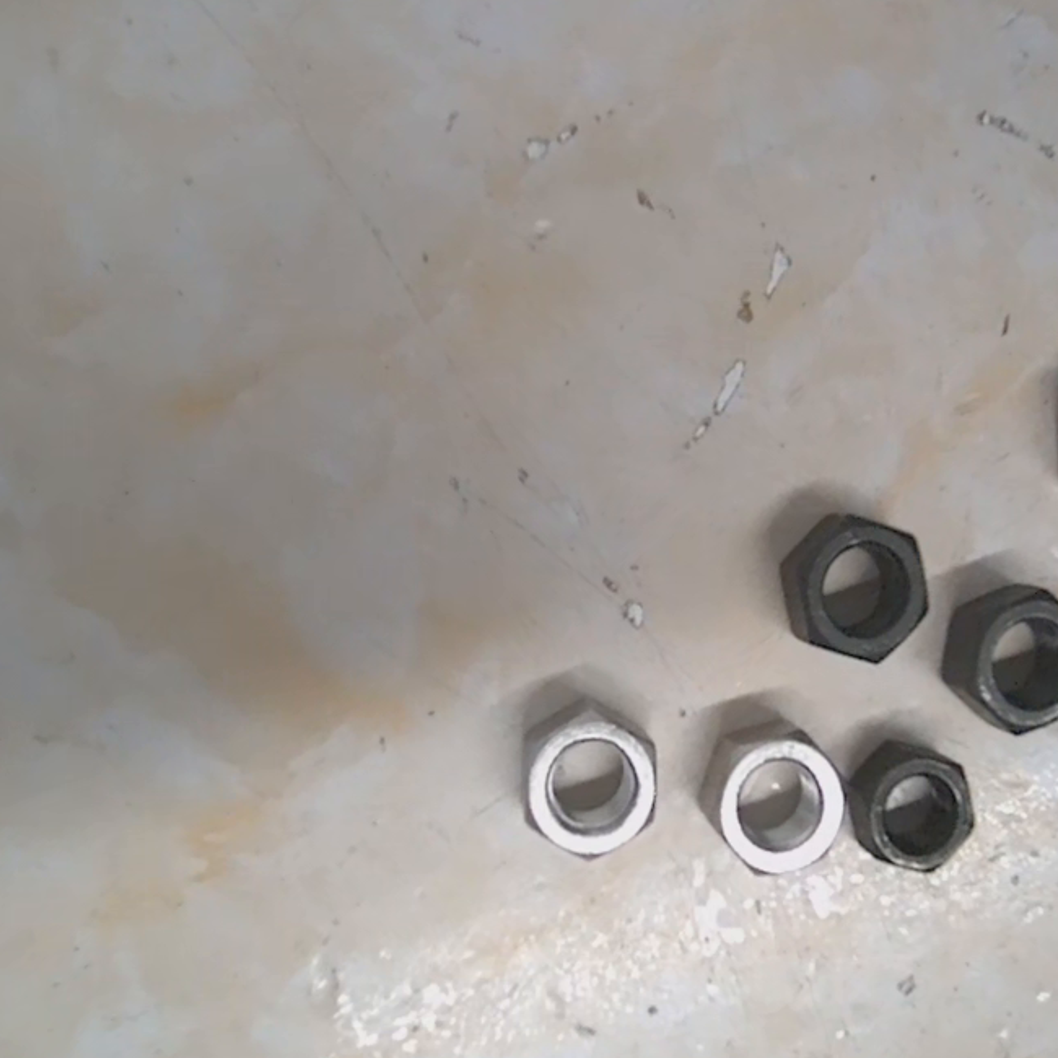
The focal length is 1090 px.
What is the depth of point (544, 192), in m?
0.19
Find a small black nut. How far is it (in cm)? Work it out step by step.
Location: (904, 800)
Edge pixels: (862, 763), (959, 847)
Size in the image = sqrt((959 - 862)**2 + (847 - 763)**2) = 128 px
True size ~ 2.4 cm
Depth = focal length * true size / size in the image = 1090 * 2.4 / 128 = 20.4 cm
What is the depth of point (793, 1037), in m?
0.22
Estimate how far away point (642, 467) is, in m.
0.20
